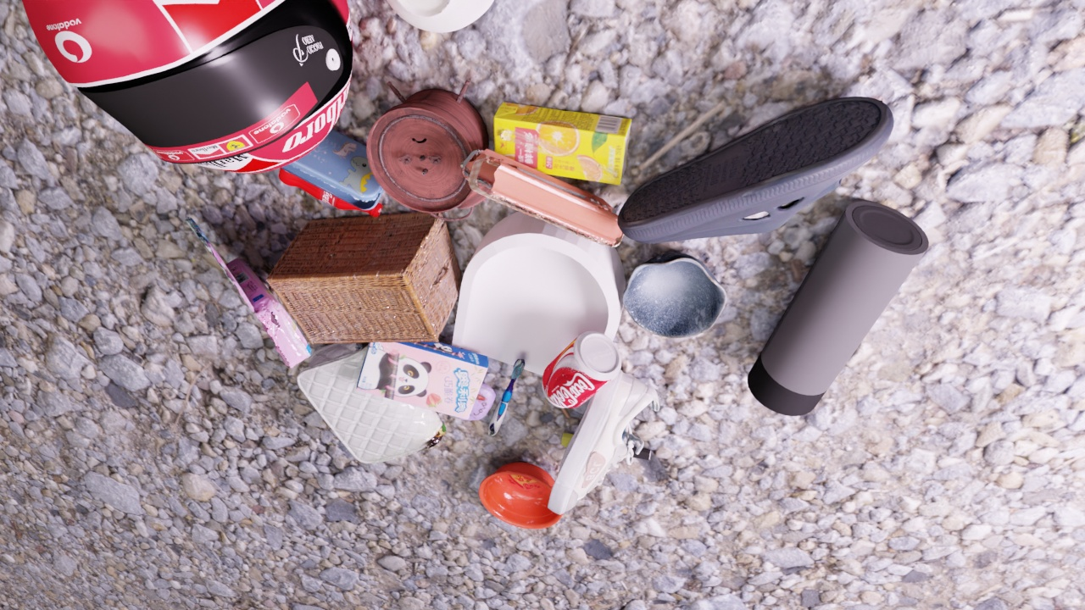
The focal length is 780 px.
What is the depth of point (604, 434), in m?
0.974
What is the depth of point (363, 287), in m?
0.865
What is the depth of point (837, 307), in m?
0.777
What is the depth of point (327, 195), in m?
0.879
